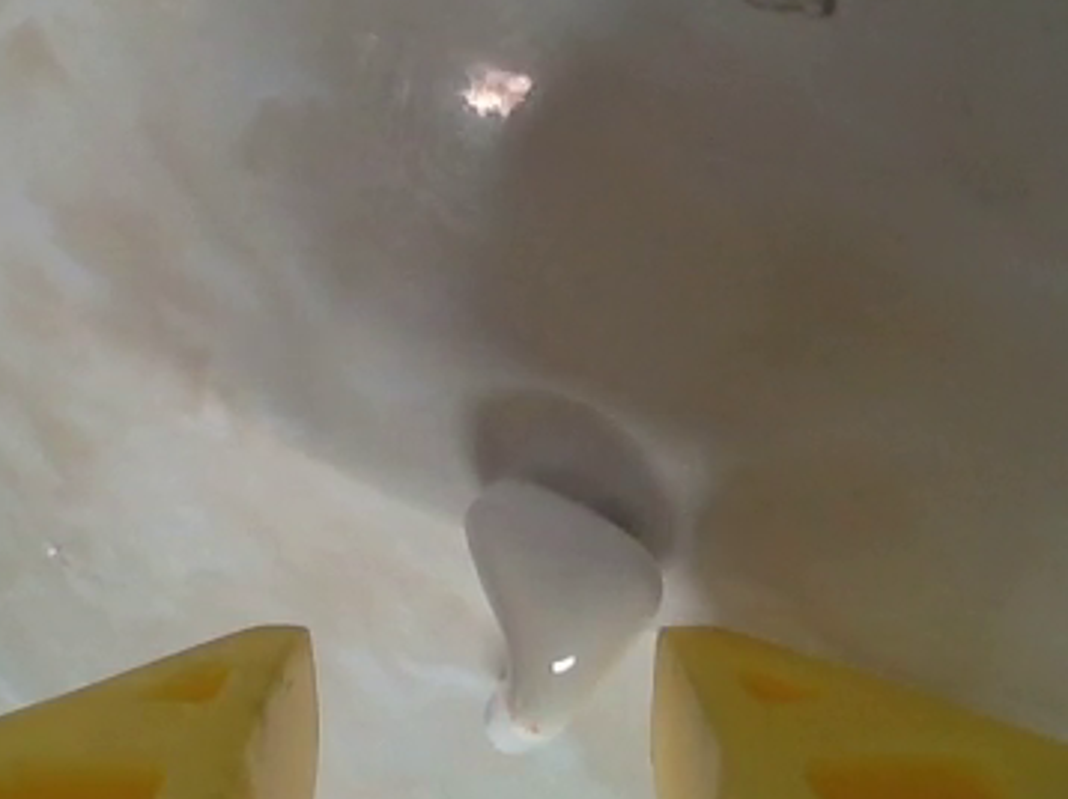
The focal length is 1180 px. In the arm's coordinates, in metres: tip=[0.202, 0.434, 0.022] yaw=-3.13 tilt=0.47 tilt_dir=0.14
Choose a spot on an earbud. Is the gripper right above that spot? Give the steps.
Earbud: at (559, 591)
Where the gripper would land: (515, 633)
Offset right in the picture ≈ 0.003 m
Offset up in the picture ≈ 0.006 m
Picture right, in the arm's axes = (cos(yaw), sin(yaw)) = (cos(-3.13), sin(-3.13)) = (-1.000, -0.012)
Picture up, in the arm's axes = (-sin(yaw), cos(yaw)) = (0.012, -1.000)
Move = offset right × picture right + offset up × picture up = 0.003 × (-1.000, -0.012) + 0.006 × (0.012, -1.000) = (-0.003, -0.006) m
Target = tip + move = (0.202, 0.434) + (-0.003, -0.006) = (0.199, 0.428) m
Distance to move = √((-0.003)² + (-0.006)²) = 0.007 m
Lined up (within 0.02 m)? 0.007 < 0.02, so yes
